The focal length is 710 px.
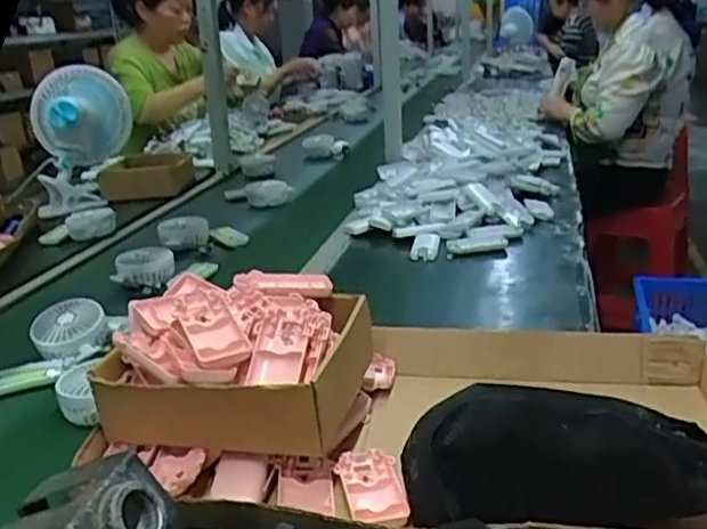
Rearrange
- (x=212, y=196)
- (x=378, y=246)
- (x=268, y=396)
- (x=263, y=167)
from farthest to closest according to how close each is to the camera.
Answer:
(x=263, y=167)
(x=212, y=196)
(x=378, y=246)
(x=268, y=396)

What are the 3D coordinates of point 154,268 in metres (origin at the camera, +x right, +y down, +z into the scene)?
(-0.323, 0.006, 1.155)

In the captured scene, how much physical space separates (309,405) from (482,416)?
0.449 ft

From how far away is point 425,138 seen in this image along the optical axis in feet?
6.579

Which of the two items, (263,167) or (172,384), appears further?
(263,167)

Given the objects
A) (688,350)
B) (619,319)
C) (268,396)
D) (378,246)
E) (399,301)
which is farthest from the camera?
(619,319)

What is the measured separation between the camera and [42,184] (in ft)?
5.382

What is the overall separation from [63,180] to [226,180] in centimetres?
45.9

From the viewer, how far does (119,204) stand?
1707mm

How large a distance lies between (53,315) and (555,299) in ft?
2.223

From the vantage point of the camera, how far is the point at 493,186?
147.3 centimetres

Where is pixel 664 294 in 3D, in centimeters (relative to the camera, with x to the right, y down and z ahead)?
(83.0, 8.1, 190.2)

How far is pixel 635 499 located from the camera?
506 mm

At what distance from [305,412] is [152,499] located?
19.7 cm

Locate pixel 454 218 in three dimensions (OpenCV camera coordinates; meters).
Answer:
(0.191, -0.087, 1.349)

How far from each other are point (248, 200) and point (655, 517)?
1.276m

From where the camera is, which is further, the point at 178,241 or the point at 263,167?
the point at 263,167

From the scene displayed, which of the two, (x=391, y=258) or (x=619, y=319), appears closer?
(x=391, y=258)

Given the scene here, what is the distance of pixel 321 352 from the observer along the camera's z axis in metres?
0.607

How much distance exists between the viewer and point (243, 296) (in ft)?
2.230

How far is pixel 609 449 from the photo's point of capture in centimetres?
52.2

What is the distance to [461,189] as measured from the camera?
4.708 feet

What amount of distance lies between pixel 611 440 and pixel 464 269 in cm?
65.1
